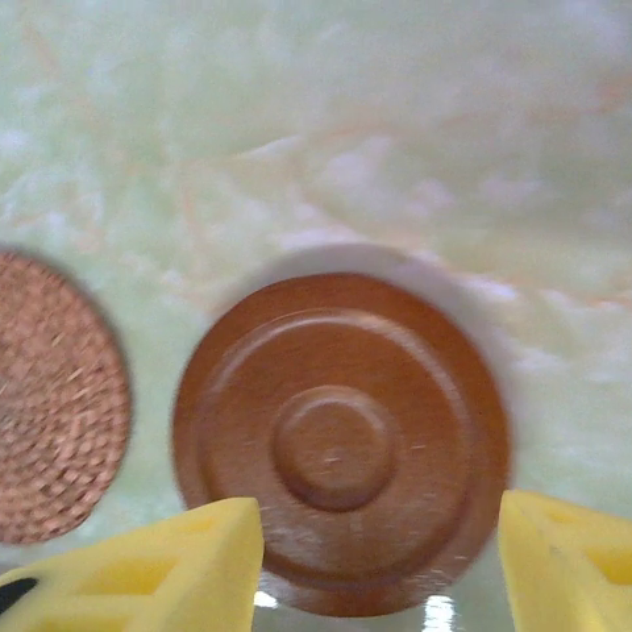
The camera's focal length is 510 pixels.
1. In this image, how far are the gripper's fingertips from the rattan coaster seen at (x=38, y=394)?
A: 10.4 centimeters
B: 14.8 centimeters
B
2. Along the approach axis only, how far from the fingertips to the wooden coaster seen at (x=336, y=404)?
A: 3.1 centimeters
B: 6.6 centimeters
B
3. Left or right: where is the wooden coaster seen at (x=336, y=404) relative to the jaws?
A: right
B: left
B
